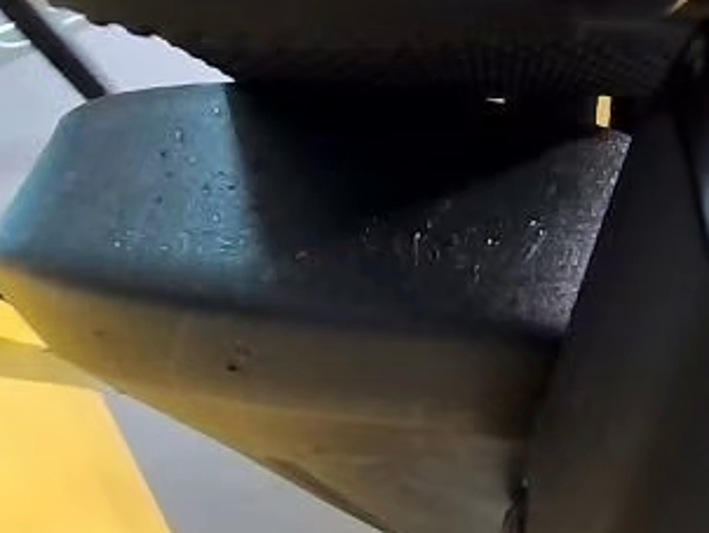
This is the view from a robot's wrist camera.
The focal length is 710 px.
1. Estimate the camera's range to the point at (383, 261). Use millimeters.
72 mm
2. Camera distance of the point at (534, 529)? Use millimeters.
72 mm
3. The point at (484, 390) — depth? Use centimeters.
6.9 cm
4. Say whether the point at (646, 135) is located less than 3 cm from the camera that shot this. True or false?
false
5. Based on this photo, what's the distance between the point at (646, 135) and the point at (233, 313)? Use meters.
0.044 m
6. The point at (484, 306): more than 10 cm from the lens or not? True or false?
false
